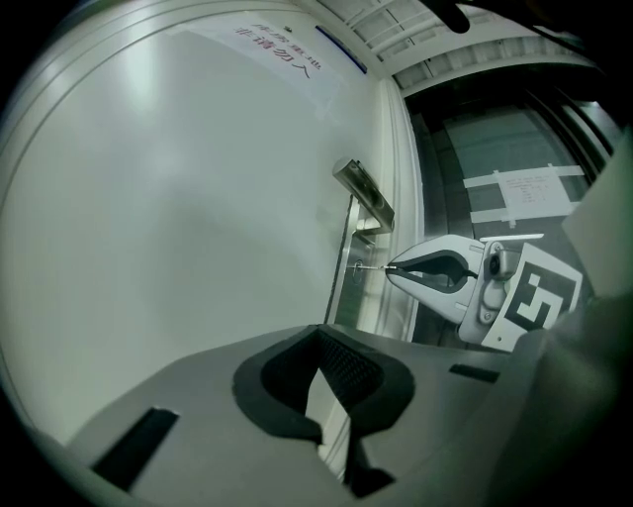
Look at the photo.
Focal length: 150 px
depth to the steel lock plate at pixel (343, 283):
210 mm
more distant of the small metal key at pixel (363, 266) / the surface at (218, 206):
the small metal key at pixel (363, 266)
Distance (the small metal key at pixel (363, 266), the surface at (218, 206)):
215 mm
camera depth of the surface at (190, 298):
101 mm
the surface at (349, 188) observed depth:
151 mm
